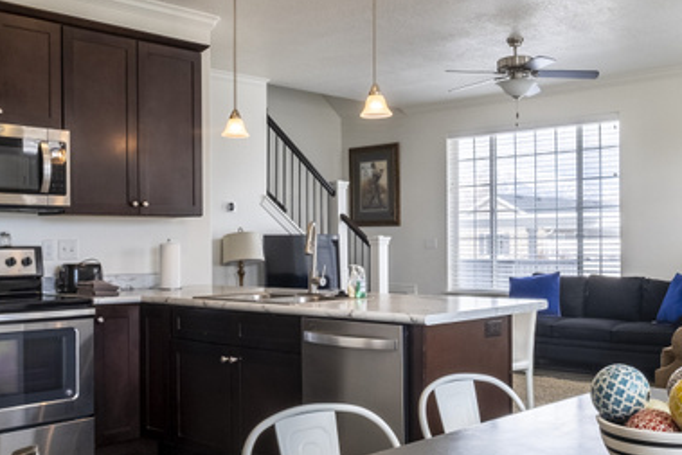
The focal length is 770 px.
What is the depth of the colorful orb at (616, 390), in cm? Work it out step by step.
Opposite edges: (620, 363), (620, 424)
Actual size ≈ 10.9 cm
Size in pixels = 424 − 363 = 61 px
Depth = focal length × actual size ÷ size in pixels = 770 × 10.9 ÷ 61 = 137.6 cm
